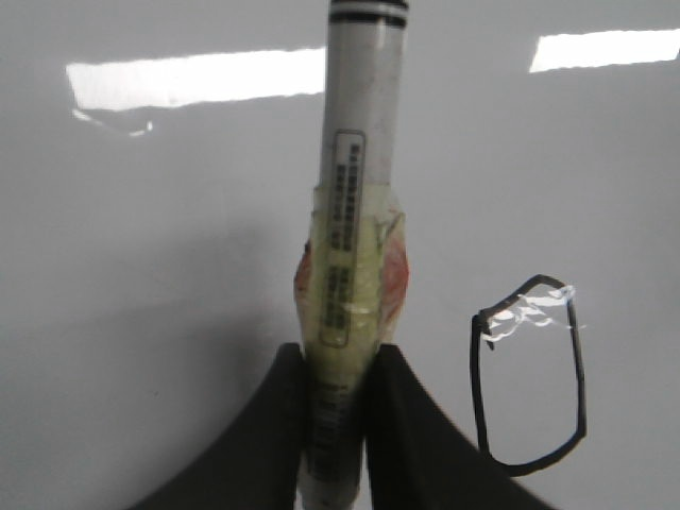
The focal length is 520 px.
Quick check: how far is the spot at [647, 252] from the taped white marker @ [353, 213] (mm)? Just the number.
204
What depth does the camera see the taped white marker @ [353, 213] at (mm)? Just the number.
96
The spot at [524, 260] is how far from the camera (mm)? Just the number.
214
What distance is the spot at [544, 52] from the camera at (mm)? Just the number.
226
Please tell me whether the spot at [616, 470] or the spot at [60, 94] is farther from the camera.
spot at [616, 470]
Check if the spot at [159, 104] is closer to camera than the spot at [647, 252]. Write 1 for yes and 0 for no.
1
